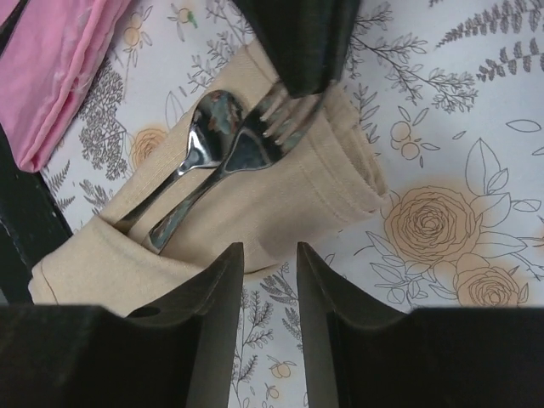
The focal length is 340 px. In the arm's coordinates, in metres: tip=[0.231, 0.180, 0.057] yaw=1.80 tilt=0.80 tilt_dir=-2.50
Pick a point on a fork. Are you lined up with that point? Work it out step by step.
Fork: pixel (270, 131)
Where the gripper would land if it went straight down: (282, 241)
Error right in the image ≈ 0.005 m, ignoring height (the point only appears left of the landing spot because of the viewpoint)
Error up in the image ≈ 0.051 m
Image right, in the arm's axes = (cos(yaw), sin(yaw)) = (cos(1.80), sin(1.80)) = (-0.227, 0.974)
Image up, in the arm's axes = (-sin(yaw), cos(yaw)) = (-0.974, -0.227)
Move = error right × image right + error up × image up = 0.005 × (-0.227, 0.974) + 0.051 × (-0.974, -0.227) = (-0.051, -0.007) m
Target = tip + move = (0.231, 0.180) + (-0.051, -0.007) = (0.180, 0.173) m
Distance to move = √((-0.051)² + (-0.007)²) = 0.051 m
Lined up (within 0.02 m)? 0.051 ≥ 0.02, so no
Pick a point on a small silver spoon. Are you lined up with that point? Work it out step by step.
Small silver spoon: pixel (218, 115)
Where the gripper would land if it went straight down: (282, 241)
Error right in the image ≈ -0.038 m
Error up in the image ≈ 0.062 m
Image right, in the arm's axes = (cos(yaw), sin(yaw)) = (cos(1.80), sin(1.80)) = (-0.227, 0.974)
Image up, in the arm's axes = (-sin(yaw), cos(yaw)) = (-0.974, -0.227)
Move = error right × image right + error up × image up = -0.038 × (-0.227, 0.974) + 0.062 × (-0.974, -0.227) = (-0.052, -0.051) m
Target = tip + move = (0.231, 0.180) + (-0.052, -0.051) = (0.179, 0.129) m
Distance to move = √((-0.052)² + (-0.051)²) = 0.073 m
Lined up (within 0.02 m)? 0.073 ≥ 0.02, so no
